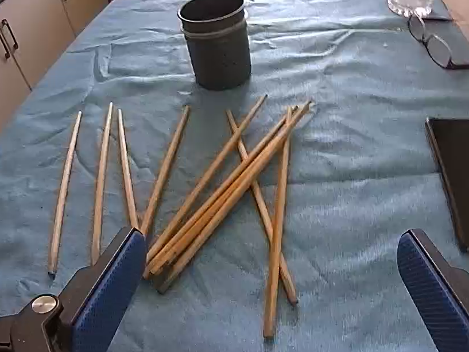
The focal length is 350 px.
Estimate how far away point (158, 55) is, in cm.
51.5
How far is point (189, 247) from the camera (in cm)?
27.9
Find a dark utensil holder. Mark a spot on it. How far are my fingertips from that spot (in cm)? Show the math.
Where the fingertips would meet: at (274, 231), depth ≈ 12.9 cm
Dark utensil holder: at (215, 34), depth ≈ 37.9 cm
Forward = object depth - fingertip depth = 37.9 - 12.9 = 25.0 cm
Right of the fingertips ≈ -6.4 cm
Down from the fingertips ≈ -14.8 cm
Total distance = sqrt(forward^2 + right^2 + down^2) = sqrt(25.0^2 + (-6.4)^2 + (-14.8)^2) = 29.7 cm
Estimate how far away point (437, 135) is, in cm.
34.7
